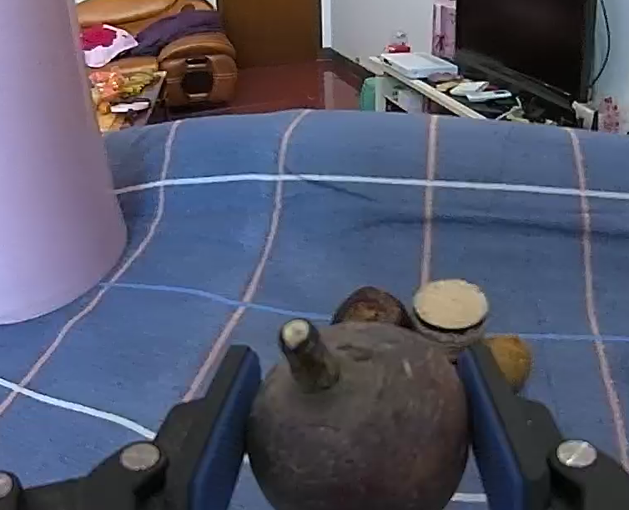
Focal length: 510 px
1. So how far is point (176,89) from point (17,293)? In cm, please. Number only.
297.3
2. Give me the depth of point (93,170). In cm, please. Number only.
28.3
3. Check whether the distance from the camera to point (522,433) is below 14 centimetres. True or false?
True.
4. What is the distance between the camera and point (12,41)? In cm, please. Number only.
20.3
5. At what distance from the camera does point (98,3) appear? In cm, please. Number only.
320.0
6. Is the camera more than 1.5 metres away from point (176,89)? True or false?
True.
